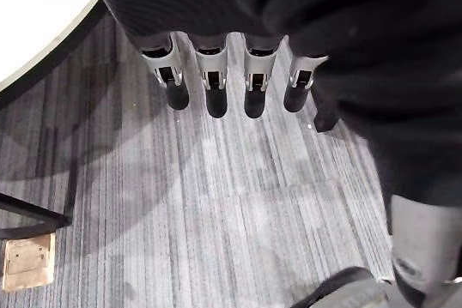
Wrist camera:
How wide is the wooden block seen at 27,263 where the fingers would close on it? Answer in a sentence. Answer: The wooden block seen at 27,263 is approximately 10.9 cm in width.
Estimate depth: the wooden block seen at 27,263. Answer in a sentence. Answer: The camera sees the wooden block seen at 27,263 at a depth of 54.4 cm.
